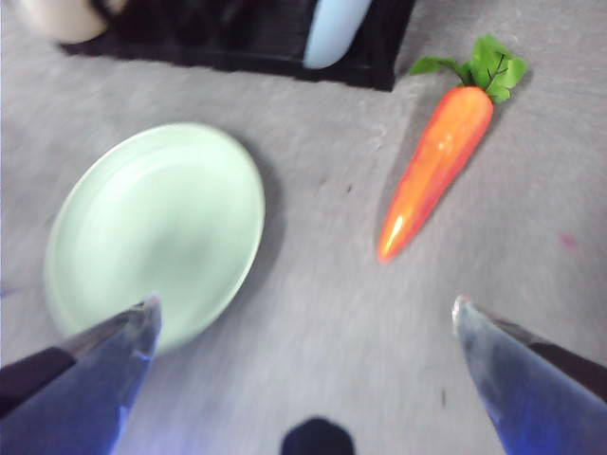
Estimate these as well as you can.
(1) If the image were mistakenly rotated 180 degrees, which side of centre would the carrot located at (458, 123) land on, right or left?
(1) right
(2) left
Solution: 2
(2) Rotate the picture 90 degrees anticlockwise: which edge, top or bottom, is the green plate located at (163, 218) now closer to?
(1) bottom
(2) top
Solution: 1
